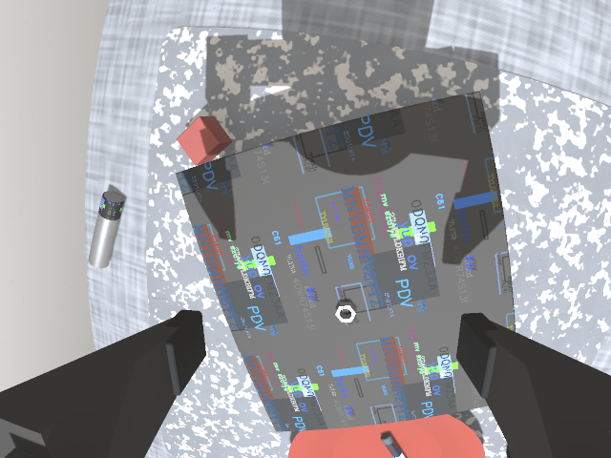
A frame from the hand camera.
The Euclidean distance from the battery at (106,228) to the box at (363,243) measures 9 in.
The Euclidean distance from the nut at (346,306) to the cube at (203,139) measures 6 in.
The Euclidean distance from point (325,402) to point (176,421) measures 10 in.
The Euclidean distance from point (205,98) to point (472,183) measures 8 in.
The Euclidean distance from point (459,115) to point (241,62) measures 7 in.
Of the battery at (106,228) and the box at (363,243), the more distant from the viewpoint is the battery.
